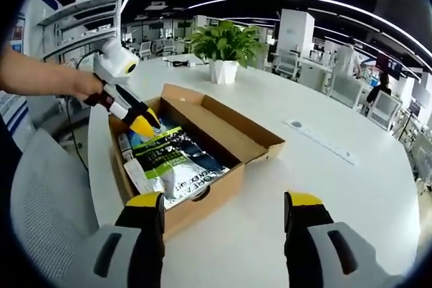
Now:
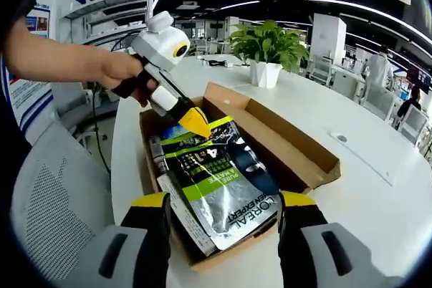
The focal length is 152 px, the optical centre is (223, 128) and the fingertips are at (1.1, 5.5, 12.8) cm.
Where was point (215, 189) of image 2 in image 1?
[167, 170]
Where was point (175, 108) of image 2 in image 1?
[127, 117]
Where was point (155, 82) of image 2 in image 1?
[112, 99]
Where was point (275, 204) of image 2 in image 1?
[217, 177]
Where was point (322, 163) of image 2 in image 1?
[264, 143]
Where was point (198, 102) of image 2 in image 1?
[156, 101]
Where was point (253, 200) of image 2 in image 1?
[197, 175]
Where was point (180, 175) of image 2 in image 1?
[144, 164]
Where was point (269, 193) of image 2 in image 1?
[213, 169]
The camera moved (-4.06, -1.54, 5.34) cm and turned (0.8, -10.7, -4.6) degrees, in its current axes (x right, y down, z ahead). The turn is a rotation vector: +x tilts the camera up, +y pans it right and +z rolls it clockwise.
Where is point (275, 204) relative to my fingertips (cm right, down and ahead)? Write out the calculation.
Same point in image 1: (217, 177)
Lens distortion: too large to triangulate
Depth ≈ 15.8 cm
Right of the camera ≈ 6.2 cm
Down from the camera ≈ 9.2 cm
Offset = (right, down, depth) − fingertips = (6.2, 9.2, 15.8) − (1.1, 5.5, 12.8) = (5.1, 3.7, 3.0) cm
Between the fingers? no
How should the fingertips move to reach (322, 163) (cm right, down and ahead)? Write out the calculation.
Same point in image 1: (264, 143)
Lens distortion: too large to triangulate
Depth ≈ 26.4 cm
Right of the camera ≈ 20.7 cm
Down from the camera ≈ 7.5 cm
Offset = (right, down, depth) − fingertips = (20.7, 7.5, 26.4) − (1.1, 5.5, 12.8) = (19.6, 2.0, 13.6) cm
Between the fingers? no
